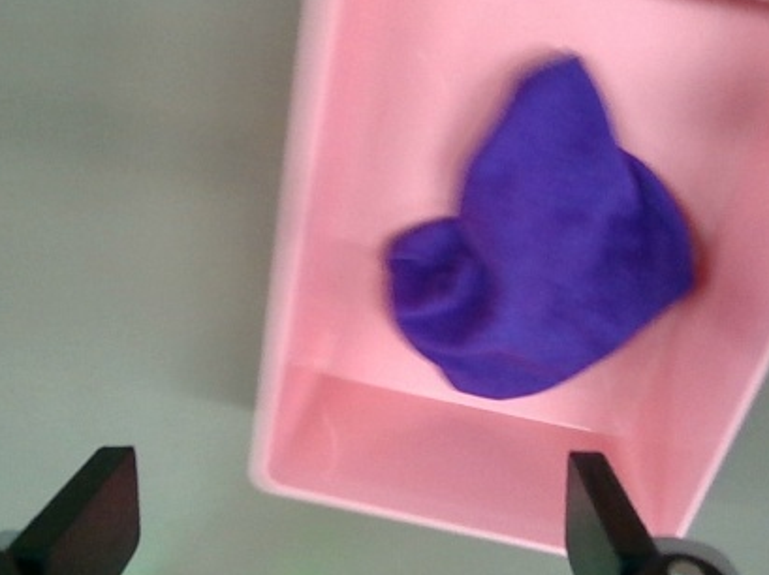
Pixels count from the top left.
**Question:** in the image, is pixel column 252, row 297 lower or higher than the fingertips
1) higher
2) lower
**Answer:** 1)

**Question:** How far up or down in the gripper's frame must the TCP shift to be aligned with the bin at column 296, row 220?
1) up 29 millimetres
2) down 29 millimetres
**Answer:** 1)

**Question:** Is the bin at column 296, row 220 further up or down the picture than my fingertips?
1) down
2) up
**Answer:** 2)

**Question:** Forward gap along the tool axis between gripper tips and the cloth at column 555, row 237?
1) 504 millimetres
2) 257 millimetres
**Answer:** 2)

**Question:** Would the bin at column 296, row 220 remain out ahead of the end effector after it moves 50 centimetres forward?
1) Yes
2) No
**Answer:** 2)

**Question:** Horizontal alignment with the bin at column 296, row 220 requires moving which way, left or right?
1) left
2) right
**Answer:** 1)

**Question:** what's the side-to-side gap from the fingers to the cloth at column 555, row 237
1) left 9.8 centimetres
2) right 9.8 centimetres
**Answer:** 2)

